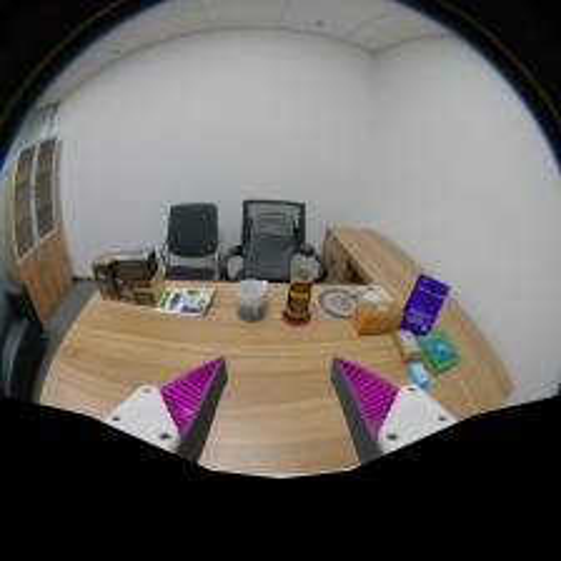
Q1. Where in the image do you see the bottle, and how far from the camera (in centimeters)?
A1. (299, 294), 58.7 centimetres

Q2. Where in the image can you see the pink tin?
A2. I can't find the pink tin in this picture.

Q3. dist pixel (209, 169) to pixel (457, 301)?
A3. About 190.4 centimetres

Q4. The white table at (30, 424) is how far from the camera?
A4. I can't spot any white table.

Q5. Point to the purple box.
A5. (427, 301)

